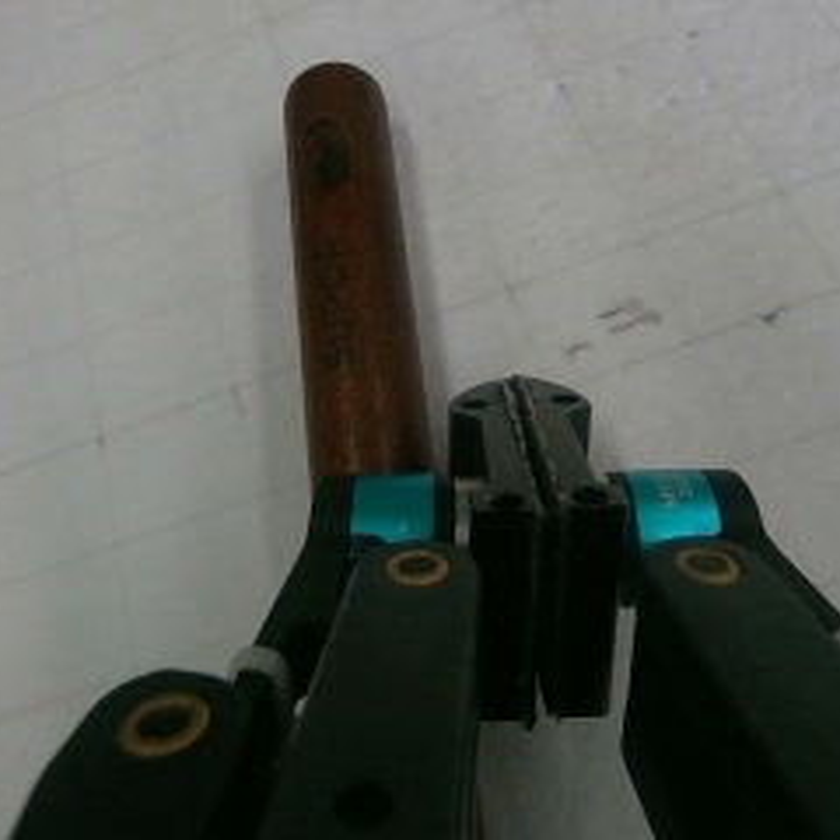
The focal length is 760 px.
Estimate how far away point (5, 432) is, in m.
0.13
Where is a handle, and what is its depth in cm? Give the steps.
Position in the image: (348, 285)
Endpoints: (298, 273), (403, 265)
Size in pixels = √((403 − 298)² + (273 − 265)²) = 105 px
True size ≈ 1.4 cm
Depth = focal length × true size ÷ size in pixels = 760 × 1.4 ÷ 105 = 10.1 cm
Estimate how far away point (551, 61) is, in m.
0.14
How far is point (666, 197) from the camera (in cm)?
12.2
